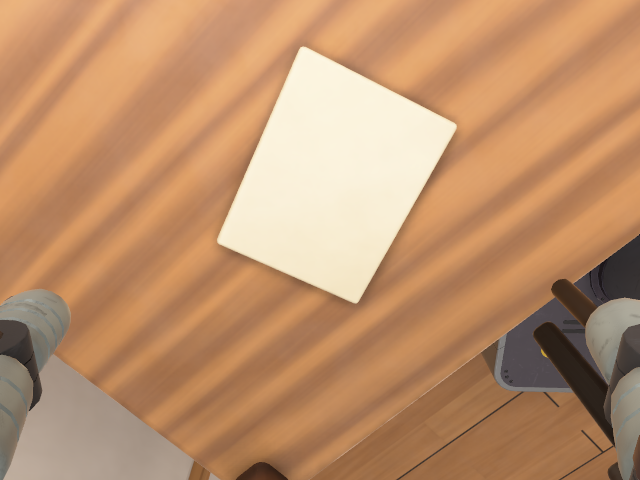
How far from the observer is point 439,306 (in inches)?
18.08

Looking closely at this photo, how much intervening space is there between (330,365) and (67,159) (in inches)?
11.84

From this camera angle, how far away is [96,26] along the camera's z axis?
380 mm

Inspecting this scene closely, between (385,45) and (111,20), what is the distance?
0.692 feet

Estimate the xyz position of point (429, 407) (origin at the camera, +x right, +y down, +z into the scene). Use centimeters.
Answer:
(33.3, 50.9, 150.1)

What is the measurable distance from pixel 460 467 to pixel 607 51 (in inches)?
59.05

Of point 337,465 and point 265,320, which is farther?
point 337,465

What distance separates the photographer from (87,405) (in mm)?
1274

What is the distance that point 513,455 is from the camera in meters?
1.560

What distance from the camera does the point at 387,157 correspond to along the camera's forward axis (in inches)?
15.90

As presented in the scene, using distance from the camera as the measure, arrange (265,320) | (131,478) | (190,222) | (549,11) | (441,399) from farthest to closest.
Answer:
(441,399) → (131,478) → (265,320) → (190,222) → (549,11)

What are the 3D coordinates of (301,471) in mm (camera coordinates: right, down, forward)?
(-20, 248, 530)

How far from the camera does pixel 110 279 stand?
0.454 metres

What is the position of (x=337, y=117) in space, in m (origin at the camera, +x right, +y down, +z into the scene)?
(0.014, -0.098, 0.393)

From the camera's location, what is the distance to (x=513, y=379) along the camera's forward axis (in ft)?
3.713

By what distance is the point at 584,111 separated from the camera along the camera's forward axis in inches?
15.64

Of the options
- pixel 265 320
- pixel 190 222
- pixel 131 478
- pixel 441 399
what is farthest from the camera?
pixel 441 399

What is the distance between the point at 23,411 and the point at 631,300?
0.708 ft

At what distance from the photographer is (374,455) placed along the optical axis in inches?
61.69

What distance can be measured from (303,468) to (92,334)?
10.18 inches

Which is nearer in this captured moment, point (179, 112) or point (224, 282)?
point (179, 112)

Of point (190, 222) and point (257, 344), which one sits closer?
point (190, 222)

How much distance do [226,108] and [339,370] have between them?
26.7 centimetres
